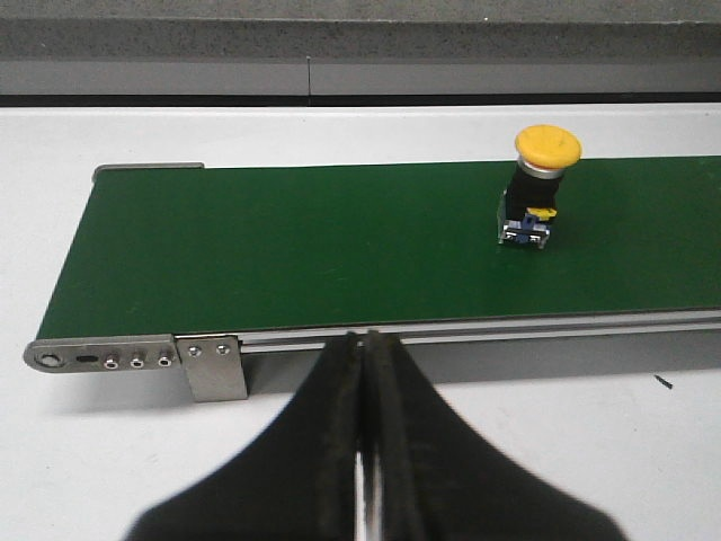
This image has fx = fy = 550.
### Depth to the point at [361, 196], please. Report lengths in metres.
Looks like 0.396 m.

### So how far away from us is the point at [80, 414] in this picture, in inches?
That's 13.6 in.

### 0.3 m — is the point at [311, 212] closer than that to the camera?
Nope.

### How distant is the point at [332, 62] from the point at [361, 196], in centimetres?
I get 22.9 cm.

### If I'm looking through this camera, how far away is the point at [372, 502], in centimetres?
10.1 cm, roughly.

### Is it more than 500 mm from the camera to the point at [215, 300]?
Nope.

